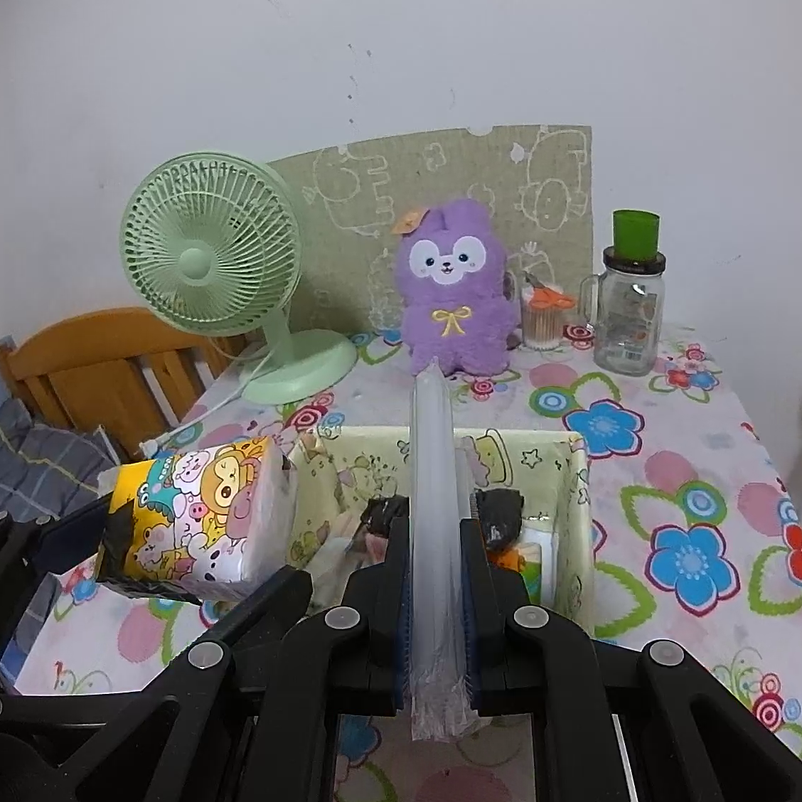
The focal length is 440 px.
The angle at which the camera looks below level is 34 degrees.
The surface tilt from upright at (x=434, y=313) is 31 degrees.
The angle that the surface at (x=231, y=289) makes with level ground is 77 degrees.
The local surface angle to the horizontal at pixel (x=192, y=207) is 82 degrees.
